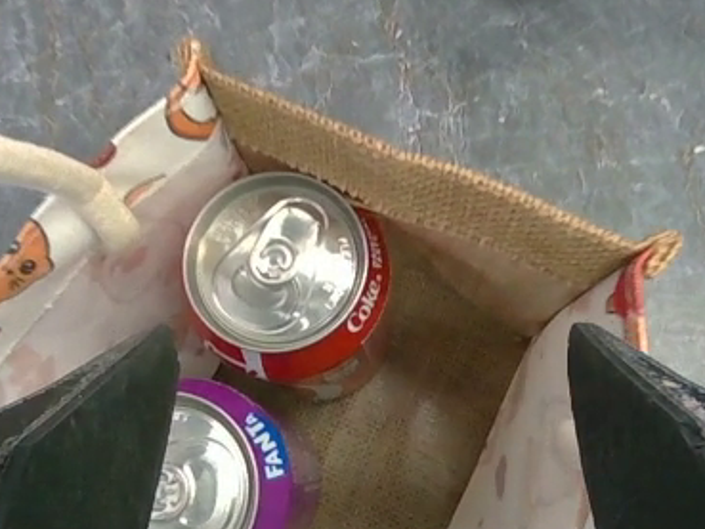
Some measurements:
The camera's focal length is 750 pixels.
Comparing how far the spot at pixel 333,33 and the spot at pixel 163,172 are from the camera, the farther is the spot at pixel 333,33.
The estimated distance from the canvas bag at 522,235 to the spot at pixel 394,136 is 16.6 cm.
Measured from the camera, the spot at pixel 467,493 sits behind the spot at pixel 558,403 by 7.6 cm.
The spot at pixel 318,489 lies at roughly 29.8 cm from the camera.
